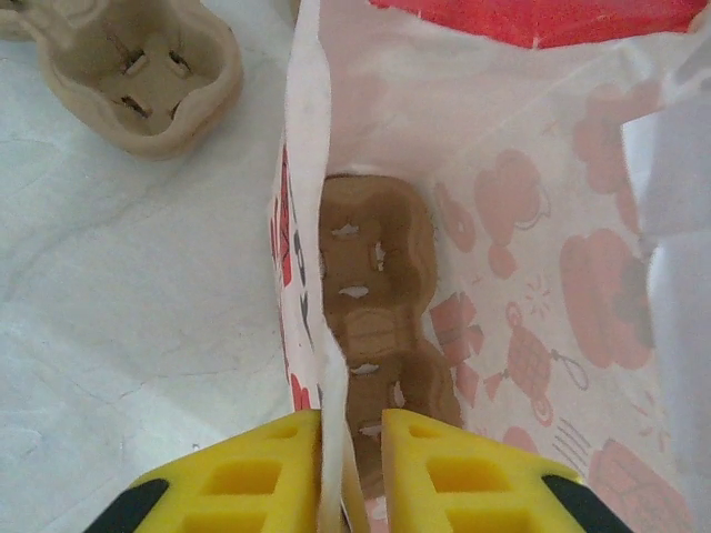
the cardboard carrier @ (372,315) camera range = 0.30 meters
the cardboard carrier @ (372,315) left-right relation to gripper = right
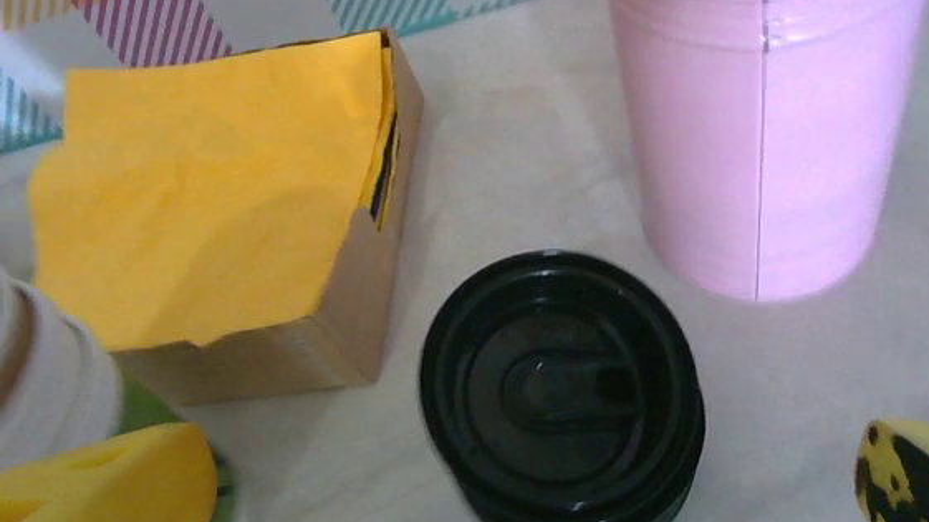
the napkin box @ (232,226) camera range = 0.34 meters
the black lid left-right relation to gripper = right
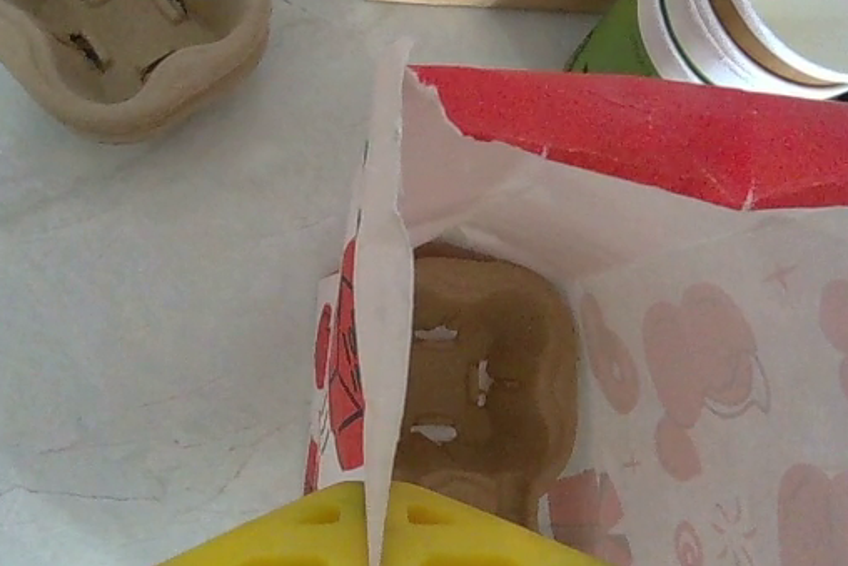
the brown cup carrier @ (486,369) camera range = 0.29 meters
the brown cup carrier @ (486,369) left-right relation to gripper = right
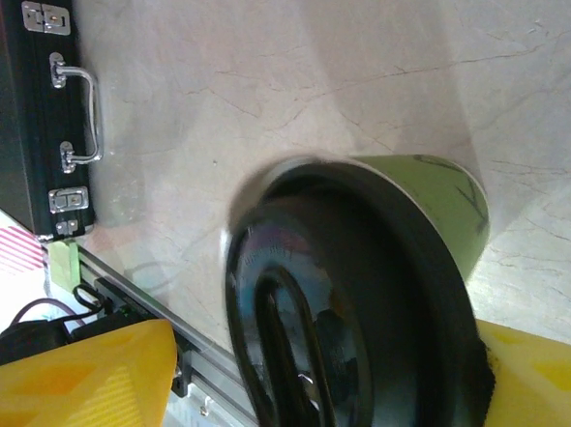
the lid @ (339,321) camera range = 0.08 meters
